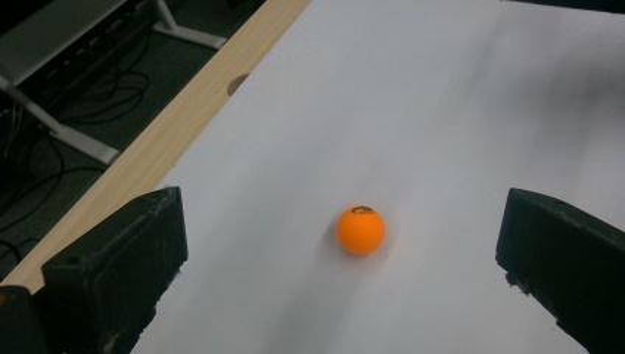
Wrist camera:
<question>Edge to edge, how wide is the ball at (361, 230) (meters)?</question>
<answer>~0.040 m</answer>
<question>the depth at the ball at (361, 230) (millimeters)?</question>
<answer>~253 mm</answer>
